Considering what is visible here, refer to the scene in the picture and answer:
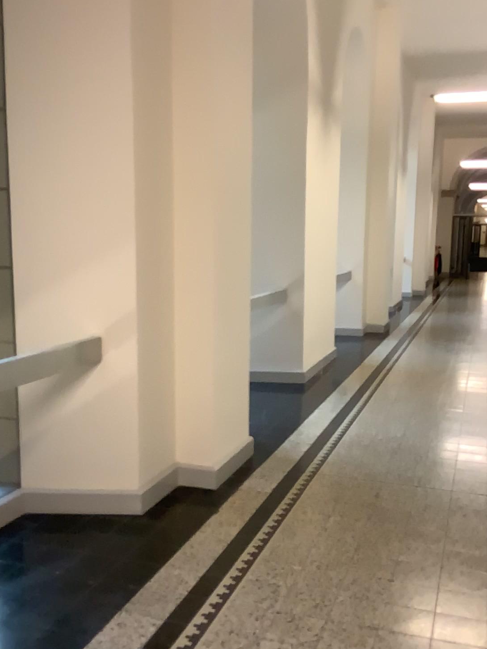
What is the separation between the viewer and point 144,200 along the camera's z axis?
3.73 m

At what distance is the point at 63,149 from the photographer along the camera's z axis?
3582mm

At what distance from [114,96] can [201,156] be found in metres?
0.70

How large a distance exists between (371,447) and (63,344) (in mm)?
2330

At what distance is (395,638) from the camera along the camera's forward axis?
2.62m

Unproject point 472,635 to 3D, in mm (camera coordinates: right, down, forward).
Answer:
(868, 1179, 2640)

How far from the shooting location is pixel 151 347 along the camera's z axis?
3835mm

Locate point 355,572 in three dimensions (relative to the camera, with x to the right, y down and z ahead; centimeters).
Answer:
(50, 111, 315)

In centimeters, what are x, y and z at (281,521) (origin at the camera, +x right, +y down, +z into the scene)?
(20, 103, 370)

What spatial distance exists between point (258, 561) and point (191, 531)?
0.48 metres

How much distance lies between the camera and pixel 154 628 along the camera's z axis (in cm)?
268

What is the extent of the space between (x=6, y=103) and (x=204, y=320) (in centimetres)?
156

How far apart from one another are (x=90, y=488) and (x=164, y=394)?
640 mm

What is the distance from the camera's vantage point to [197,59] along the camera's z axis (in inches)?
158

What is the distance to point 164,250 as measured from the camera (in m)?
3.93

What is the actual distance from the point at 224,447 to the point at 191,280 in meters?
1.11

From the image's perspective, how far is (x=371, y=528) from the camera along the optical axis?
11.8ft

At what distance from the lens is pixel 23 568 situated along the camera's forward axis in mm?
3176
